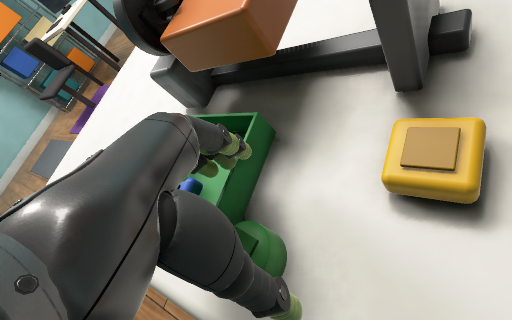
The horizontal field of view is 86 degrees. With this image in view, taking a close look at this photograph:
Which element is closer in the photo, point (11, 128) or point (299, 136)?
point (299, 136)

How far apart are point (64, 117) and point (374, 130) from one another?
15.021 feet

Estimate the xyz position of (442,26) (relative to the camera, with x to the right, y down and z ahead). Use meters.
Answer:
(0.139, -0.099, 0.205)

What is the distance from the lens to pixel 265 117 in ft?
0.966

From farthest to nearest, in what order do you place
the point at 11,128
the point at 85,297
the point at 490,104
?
the point at 11,128 > the point at 490,104 > the point at 85,297

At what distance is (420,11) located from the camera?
18.4cm

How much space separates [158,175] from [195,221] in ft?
0.069

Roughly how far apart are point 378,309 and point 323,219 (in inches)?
2.56

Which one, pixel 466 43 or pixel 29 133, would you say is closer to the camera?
pixel 466 43

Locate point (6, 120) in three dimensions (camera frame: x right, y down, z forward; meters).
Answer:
(-3.427, -0.543, 3.787)

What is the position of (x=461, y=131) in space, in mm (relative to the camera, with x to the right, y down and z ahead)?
(119, -17, 160)

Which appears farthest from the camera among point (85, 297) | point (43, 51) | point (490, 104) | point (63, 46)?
point (63, 46)

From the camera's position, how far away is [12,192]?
3497mm

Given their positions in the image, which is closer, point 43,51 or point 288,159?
point 288,159

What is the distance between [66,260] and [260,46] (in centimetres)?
21.3

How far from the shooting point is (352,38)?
0.826ft

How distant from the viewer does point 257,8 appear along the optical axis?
0.216 metres

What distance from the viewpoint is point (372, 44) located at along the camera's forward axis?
23.5cm

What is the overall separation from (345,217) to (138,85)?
0.503 m

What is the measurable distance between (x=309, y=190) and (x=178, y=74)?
0.216 meters

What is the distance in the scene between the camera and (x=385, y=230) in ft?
0.583

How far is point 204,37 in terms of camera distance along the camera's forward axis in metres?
0.249

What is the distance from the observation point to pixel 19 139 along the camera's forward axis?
12.819ft
